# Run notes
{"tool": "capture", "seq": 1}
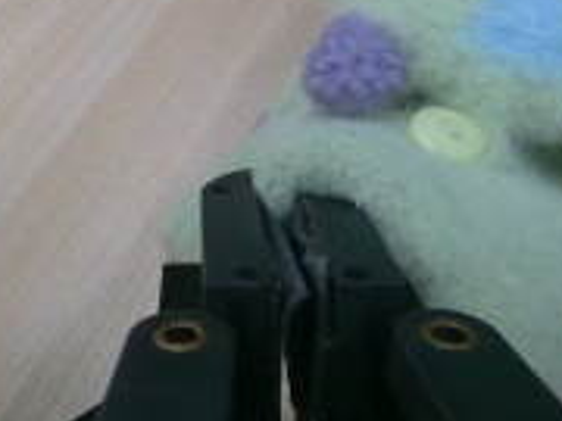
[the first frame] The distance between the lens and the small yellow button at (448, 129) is 0.093 m.
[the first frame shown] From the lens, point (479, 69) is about 0.093 m away.
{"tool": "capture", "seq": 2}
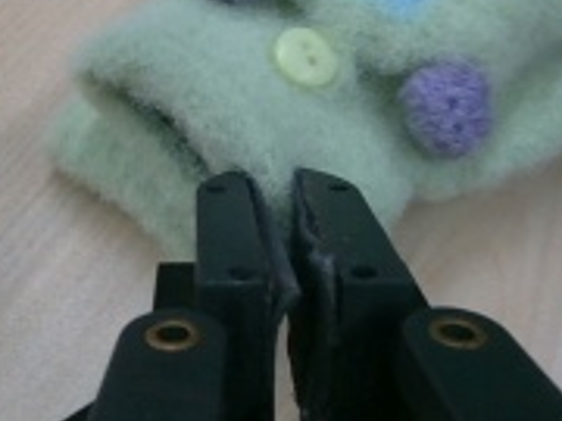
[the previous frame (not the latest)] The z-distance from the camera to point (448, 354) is 0.068 m.
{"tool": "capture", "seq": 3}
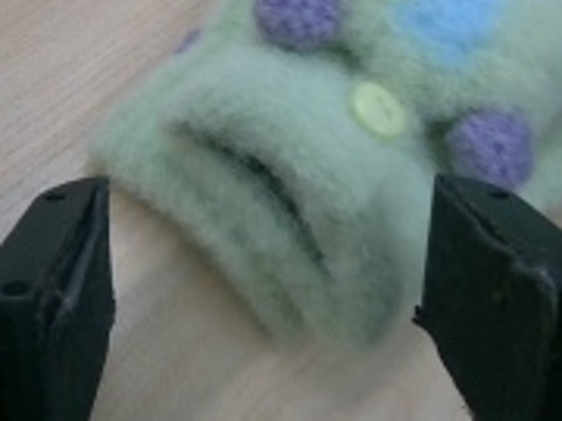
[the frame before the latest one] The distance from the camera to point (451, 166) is 0.110 m.
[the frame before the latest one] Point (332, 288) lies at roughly 0.074 m from the camera.
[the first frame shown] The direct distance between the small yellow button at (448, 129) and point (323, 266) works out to 0.028 m.
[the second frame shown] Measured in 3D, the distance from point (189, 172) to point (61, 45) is 0.066 m.
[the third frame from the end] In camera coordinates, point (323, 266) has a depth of 0.079 m.
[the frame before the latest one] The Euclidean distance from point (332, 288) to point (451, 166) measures 0.044 m.
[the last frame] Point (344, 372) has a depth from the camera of 0.140 m.
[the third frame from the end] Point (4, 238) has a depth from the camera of 0.157 m.
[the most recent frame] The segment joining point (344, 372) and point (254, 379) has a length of 0.019 m.
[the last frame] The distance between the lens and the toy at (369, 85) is 0.106 m.
